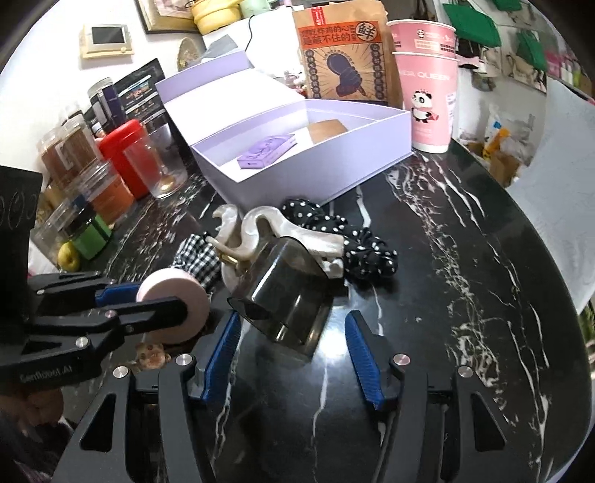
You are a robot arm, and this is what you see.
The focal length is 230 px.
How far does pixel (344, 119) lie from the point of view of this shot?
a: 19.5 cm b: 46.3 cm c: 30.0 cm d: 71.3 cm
c
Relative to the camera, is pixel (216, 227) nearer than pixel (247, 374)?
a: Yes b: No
b
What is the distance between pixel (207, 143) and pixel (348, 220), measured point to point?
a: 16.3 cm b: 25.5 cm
b
